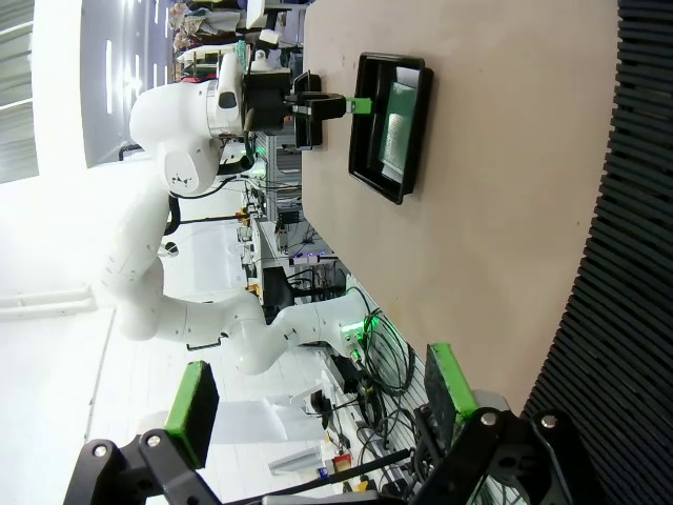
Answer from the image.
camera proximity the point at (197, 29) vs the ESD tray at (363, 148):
The ESD tray at (363, 148).
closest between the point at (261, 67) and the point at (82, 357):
The point at (261, 67).
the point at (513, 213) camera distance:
332 millimeters.
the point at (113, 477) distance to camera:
79 millimeters.
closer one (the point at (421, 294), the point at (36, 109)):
The point at (421, 294).
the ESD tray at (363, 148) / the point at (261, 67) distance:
213 millimeters.
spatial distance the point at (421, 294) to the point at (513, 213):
214 millimeters.
